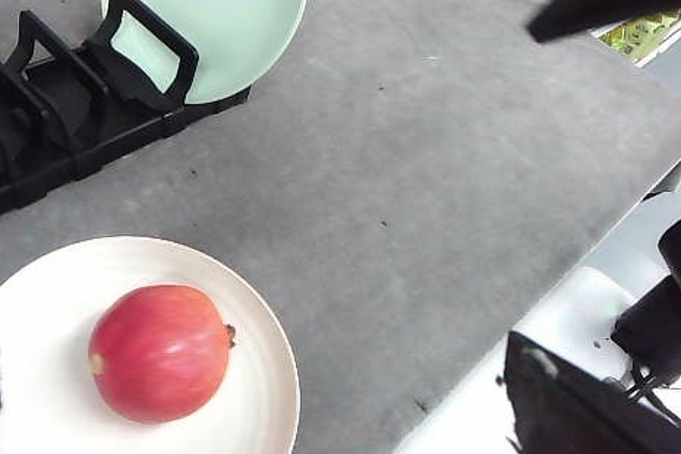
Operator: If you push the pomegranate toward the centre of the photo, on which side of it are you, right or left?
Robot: Left
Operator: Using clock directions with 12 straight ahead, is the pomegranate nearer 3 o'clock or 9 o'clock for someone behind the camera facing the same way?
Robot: 9 o'clock
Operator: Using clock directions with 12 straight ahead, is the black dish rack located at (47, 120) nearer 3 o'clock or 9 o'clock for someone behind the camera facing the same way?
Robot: 9 o'clock
